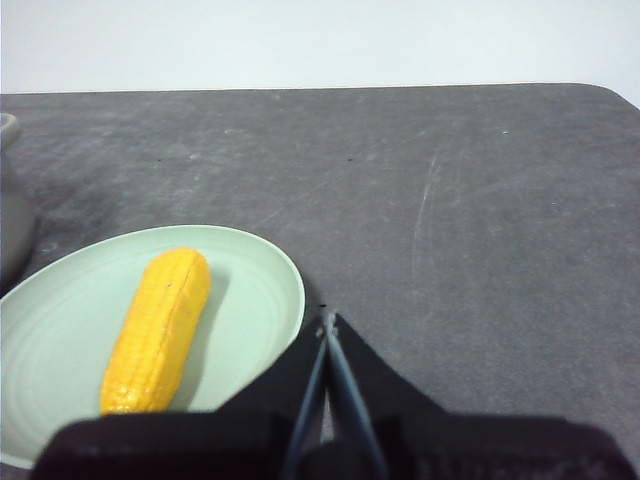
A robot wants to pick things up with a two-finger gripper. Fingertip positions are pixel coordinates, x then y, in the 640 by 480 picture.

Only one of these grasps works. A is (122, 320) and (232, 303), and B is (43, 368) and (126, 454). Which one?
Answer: A

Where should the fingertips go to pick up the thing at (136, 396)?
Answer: [[124, 314], [215, 374]]

